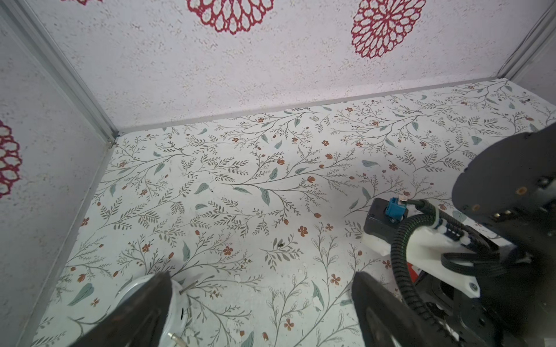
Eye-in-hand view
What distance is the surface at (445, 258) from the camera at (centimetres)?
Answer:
About 16.5 cm.
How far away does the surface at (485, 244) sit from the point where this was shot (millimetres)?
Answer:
About 165 mm.
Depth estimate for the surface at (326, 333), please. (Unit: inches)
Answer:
About 9.7 in.
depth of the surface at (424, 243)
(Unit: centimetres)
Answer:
About 17.4 cm.
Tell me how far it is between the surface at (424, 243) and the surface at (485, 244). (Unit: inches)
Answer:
About 1.7 in.
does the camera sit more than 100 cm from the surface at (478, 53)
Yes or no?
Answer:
No.
